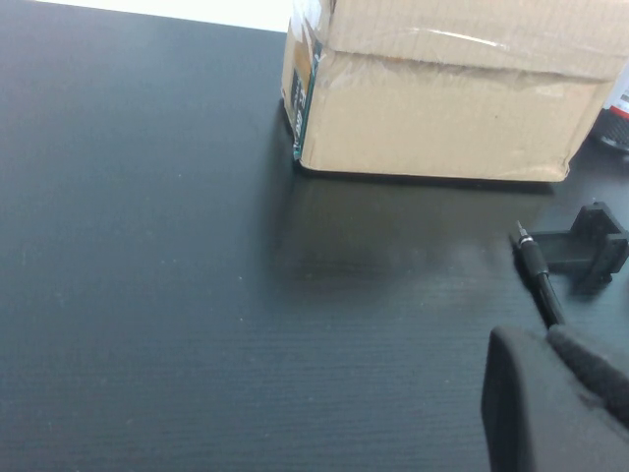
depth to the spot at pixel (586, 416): 3.1 in
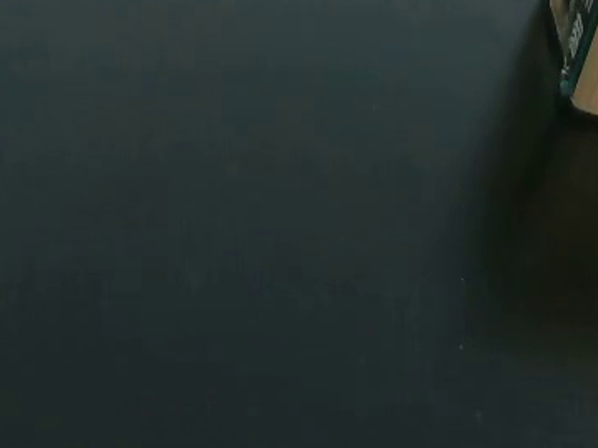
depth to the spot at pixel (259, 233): 13.1 in
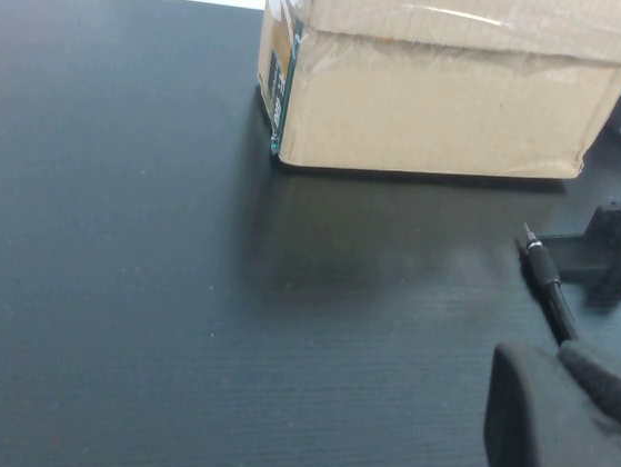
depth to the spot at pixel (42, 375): 10.2 in
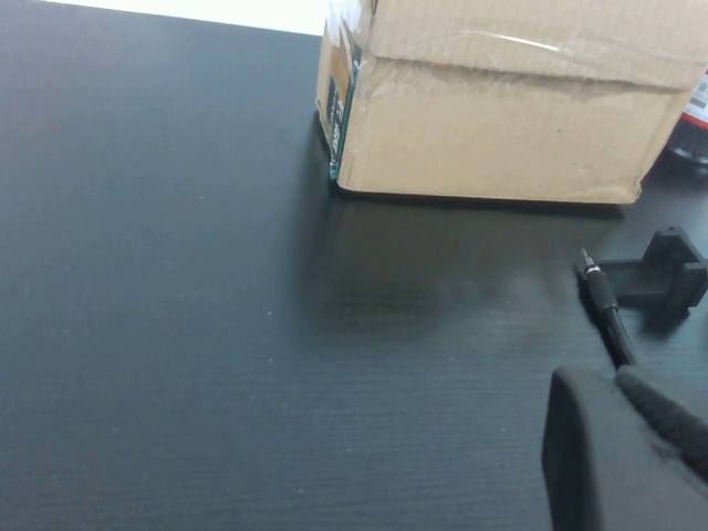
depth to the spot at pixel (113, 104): 17.2 in
